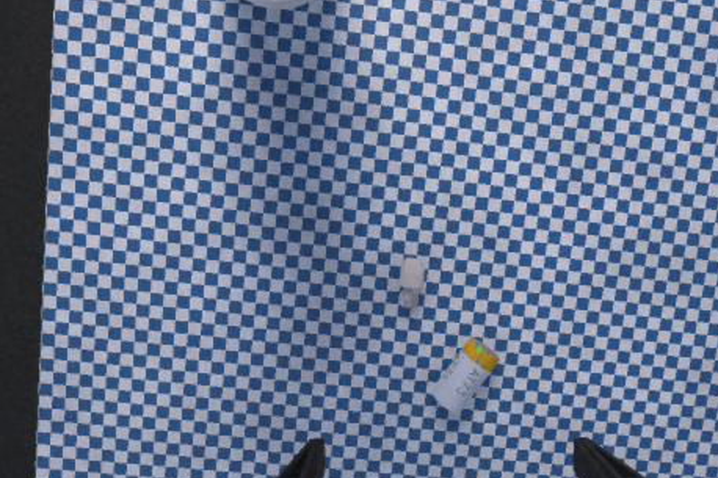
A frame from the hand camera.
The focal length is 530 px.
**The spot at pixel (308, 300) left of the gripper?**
yep

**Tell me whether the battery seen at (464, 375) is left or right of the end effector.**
right

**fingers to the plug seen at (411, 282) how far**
around 22.3 centimetres

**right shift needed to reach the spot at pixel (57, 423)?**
nope

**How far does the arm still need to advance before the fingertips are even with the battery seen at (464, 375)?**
around 21.1 centimetres

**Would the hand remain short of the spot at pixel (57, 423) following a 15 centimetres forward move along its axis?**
yep

